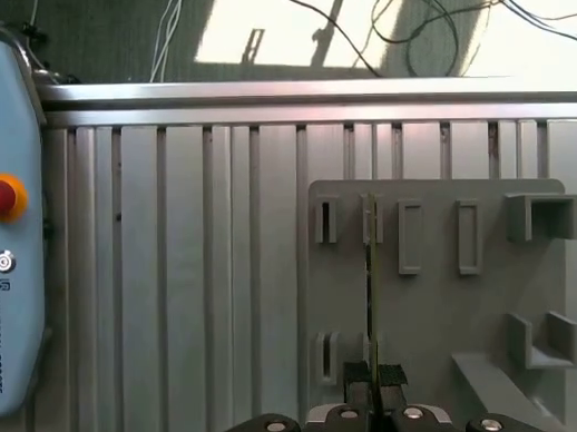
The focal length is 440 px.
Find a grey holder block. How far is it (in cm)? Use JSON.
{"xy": [549, 346], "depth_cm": 34.7}
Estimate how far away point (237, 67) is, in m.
1.214
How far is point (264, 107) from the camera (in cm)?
37.1
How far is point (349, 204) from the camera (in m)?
0.359
